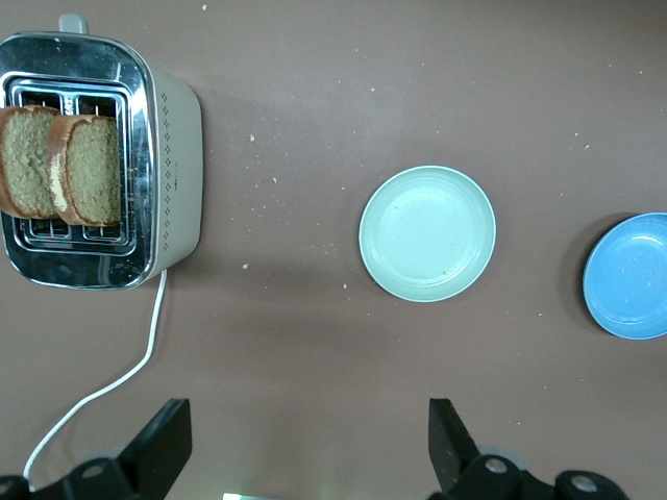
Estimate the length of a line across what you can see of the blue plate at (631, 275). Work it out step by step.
True size ≈ 18.3 cm
Opposite edges: (624, 221), (624, 338)
Size in pixels = 338 − 221 = 117 px
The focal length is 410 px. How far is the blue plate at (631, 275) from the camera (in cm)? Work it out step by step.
Distance from the camera = focal length × true size / size in pixels = 410 × 18.3 / 117 = 64.1 cm
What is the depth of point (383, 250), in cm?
59.6
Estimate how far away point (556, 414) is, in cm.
66.7
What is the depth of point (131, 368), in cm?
62.5
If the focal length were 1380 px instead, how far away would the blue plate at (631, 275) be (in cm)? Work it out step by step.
Distance from the camera = focal length × true size / size in pixels = 1380 × 18.3 / 117 = 215.8 cm
